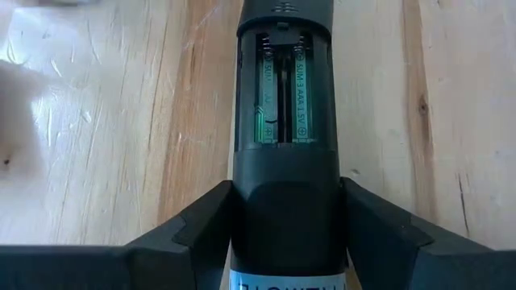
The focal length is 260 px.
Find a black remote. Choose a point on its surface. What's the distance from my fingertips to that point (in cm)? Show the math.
Where the fingertips would meet: at (284, 192), depth: about 11.0 cm
Black remote: at (282, 162), depth: about 8.7 cm
Forward = object depth - fingertip depth = 8.7 - 11.0 = -2.3 cm
Right of the fingertips: about -0.3 cm
Down from the fingertips: about -1.4 cm
Total distance = sqrt(forward^2 + right^2 + down^2) = sqrt((-2.3)^2 + (-0.3)^2 + (-1.4)^2) = 2.7 cm
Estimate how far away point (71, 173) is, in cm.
12.4
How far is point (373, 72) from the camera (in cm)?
12.3
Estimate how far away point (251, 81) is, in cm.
9.8
